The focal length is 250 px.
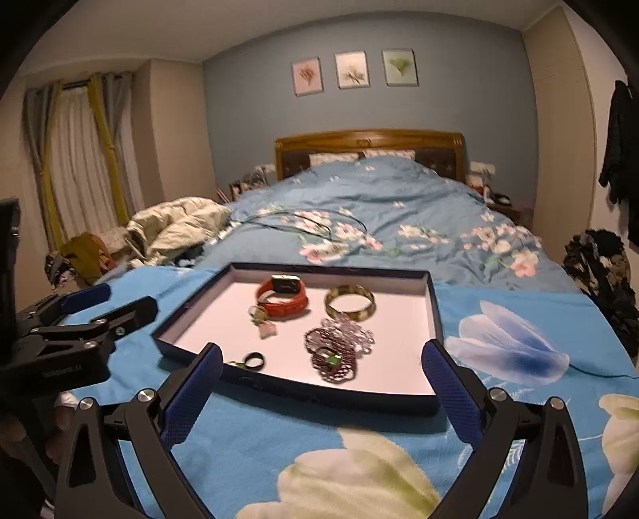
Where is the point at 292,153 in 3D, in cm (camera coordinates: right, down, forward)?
(-27.2, -120.8, 217.2)

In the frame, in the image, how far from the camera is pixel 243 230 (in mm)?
695

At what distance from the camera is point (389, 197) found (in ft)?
3.66

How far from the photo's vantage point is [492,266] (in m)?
0.54

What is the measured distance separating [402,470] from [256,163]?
2.81 m

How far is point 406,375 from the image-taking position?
0.20 m

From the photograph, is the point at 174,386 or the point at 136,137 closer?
the point at 174,386

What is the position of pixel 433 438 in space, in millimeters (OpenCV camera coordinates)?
(83, 120, 139)

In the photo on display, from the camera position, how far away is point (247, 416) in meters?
0.17

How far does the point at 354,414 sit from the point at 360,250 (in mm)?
539

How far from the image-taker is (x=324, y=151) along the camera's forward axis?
2069 millimetres

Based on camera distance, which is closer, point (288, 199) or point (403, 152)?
point (288, 199)

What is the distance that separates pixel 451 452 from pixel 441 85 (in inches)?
97.12

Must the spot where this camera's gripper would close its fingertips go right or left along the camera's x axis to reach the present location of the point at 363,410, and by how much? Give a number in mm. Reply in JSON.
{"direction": "right", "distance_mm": 32}

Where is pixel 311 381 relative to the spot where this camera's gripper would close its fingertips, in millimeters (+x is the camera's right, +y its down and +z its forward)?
(-10, 56, 76)

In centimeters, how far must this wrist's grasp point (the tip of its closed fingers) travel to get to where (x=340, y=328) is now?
12.2

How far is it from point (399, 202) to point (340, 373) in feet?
3.50

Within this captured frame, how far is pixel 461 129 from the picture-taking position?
163.1 cm

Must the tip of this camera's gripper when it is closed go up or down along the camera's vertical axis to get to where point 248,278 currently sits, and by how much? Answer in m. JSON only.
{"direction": "up", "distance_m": 0.033}

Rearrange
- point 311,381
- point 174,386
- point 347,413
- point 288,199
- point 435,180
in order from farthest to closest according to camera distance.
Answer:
point 435,180 > point 288,199 > point 311,381 > point 347,413 > point 174,386

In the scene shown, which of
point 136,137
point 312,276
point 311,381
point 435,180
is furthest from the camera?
point 136,137

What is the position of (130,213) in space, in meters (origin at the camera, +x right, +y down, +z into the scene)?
(-2.017, -0.673, 1.962)

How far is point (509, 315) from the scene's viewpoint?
0.770ft

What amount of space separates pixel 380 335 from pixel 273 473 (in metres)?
0.17

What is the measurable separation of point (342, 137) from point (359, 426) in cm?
229.4

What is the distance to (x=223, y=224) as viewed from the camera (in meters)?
1.01

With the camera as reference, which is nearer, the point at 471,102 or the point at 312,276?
the point at 312,276
